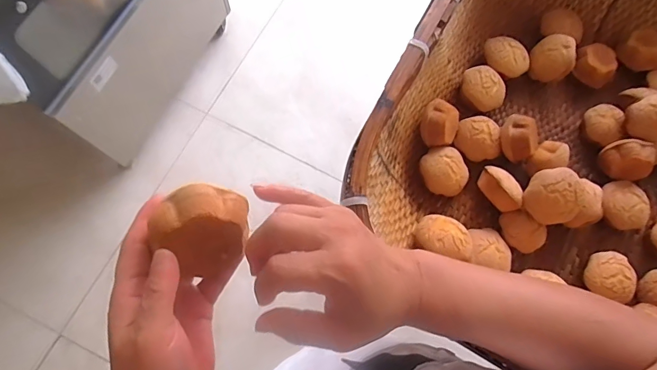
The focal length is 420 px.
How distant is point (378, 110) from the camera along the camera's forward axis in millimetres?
461

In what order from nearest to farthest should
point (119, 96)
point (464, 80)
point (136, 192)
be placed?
point (464, 80), point (119, 96), point (136, 192)

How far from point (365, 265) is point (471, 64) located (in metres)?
0.513

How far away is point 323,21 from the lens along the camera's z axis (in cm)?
142.2

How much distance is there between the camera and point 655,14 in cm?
60.9

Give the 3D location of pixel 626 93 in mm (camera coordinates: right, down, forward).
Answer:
(431, -132, 592)

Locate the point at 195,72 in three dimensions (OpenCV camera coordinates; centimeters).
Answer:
(-43.1, -36.5, 136.7)

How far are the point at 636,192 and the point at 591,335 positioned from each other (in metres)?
0.367

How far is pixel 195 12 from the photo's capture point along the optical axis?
120.6 cm

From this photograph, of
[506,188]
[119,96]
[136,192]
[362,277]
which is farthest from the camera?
[136,192]

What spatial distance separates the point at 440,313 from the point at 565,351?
0.310 feet

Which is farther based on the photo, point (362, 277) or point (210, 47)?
point (210, 47)

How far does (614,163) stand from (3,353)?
167.4 centimetres

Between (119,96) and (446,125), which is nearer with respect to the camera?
(446,125)

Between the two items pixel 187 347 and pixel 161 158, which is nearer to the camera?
pixel 187 347

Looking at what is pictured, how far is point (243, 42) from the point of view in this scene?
1399 millimetres

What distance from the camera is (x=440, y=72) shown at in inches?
24.35

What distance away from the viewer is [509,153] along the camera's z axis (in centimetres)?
59.7

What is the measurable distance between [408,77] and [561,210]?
27.7cm

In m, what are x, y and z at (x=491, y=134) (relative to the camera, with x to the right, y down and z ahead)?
(0.236, -0.074, 0.601)

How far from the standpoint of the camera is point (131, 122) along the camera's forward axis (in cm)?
123.3

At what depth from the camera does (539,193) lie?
55.4cm
